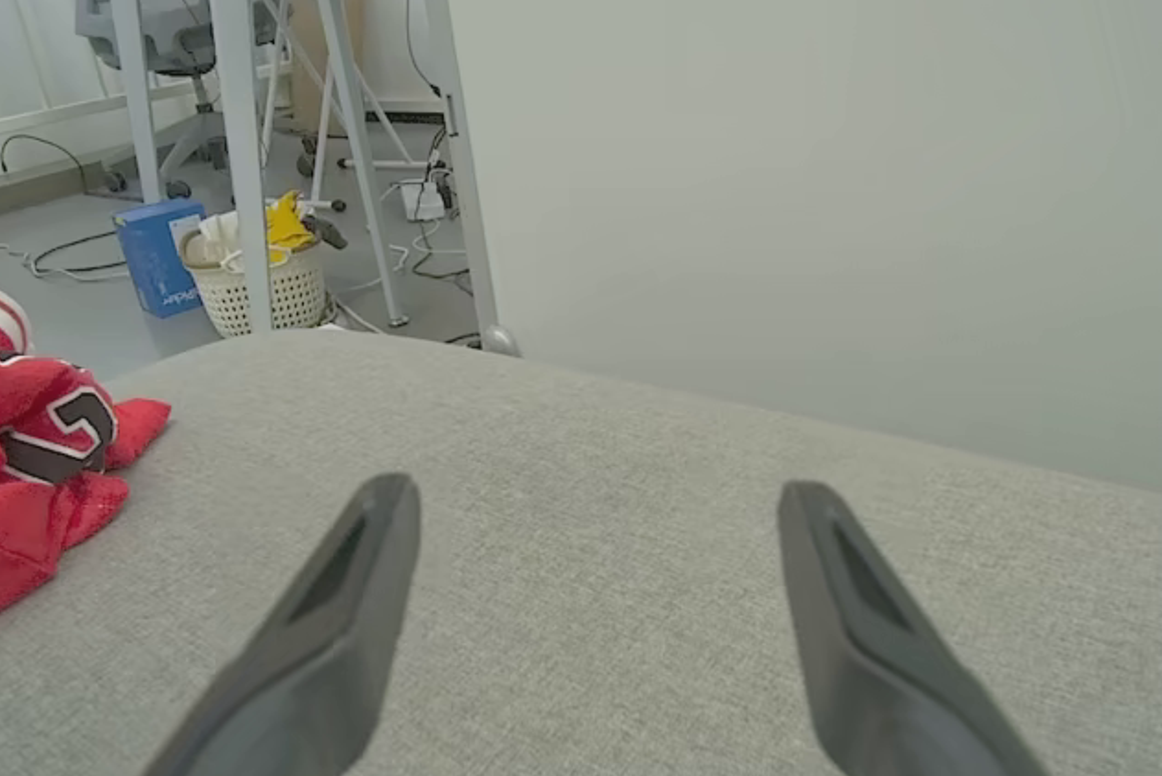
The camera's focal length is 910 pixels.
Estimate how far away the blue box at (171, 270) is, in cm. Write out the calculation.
True size ≈ 20.8 cm
Edges: (155, 204), (181, 310)
Size in the image = √((181 − 155)² + (310 − 204)²) = 109 px
Distance from the camera = focal length × true size / size in the image = 910 × 20.8 / 109 = 173.7 cm
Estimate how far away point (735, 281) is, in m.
0.666
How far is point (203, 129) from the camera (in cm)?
279.8
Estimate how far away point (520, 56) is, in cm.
70.1
